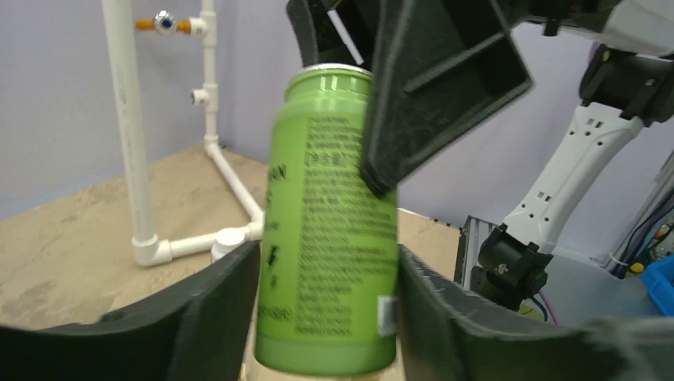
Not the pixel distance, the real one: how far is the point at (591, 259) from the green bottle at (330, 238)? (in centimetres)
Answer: 83.3
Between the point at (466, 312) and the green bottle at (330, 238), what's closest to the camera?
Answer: point at (466, 312)
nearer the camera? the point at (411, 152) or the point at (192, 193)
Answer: point at (411, 152)
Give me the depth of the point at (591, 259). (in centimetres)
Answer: 72.7
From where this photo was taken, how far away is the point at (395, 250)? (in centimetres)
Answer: 11.6
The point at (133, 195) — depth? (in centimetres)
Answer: 45.2
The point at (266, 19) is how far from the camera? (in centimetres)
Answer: 79.7
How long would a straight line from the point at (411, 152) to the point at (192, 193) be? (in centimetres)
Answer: 67.4
